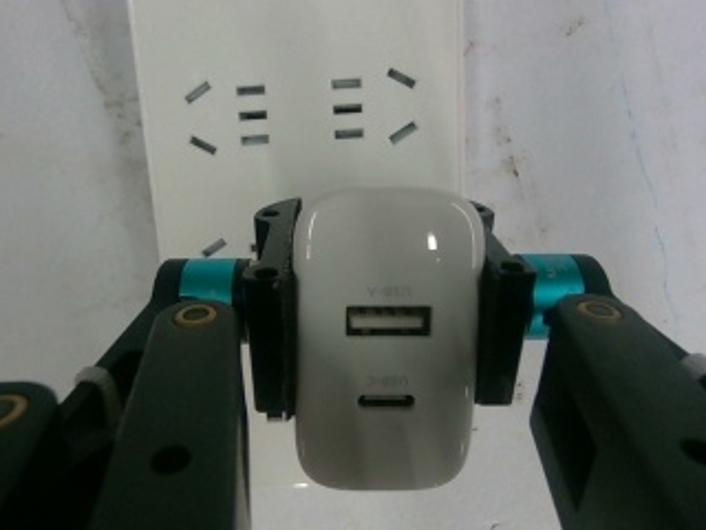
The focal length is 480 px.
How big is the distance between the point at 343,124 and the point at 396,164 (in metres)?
0.017

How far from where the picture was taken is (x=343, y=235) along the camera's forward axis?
0.089 meters

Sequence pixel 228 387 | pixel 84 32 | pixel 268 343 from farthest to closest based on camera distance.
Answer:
1. pixel 84 32
2. pixel 268 343
3. pixel 228 387

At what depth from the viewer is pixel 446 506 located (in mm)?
181

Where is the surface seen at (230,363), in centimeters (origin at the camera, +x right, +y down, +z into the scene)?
(-1.7, 1.4, 6.6)

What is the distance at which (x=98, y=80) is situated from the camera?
15.1 centimetres

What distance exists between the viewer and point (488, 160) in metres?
0.155

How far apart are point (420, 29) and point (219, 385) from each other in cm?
10.1

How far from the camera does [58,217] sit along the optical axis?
160 millimetres

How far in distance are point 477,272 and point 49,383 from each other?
165mm

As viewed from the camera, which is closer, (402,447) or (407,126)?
(402,447)

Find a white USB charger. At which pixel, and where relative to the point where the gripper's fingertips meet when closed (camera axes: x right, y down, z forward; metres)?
(387,341), offset (0.003, 0.008, -0.021)

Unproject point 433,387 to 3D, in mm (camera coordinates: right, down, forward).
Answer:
(15, 24, 94)

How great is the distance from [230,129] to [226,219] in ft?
0.079

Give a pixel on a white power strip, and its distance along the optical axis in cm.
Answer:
[298,122], 12.5 cm

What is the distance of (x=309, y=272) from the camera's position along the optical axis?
9.0cm

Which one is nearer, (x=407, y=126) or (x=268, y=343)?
(x=268, y=343)

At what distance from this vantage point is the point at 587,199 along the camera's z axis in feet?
0.517

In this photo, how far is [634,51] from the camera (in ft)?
0.487
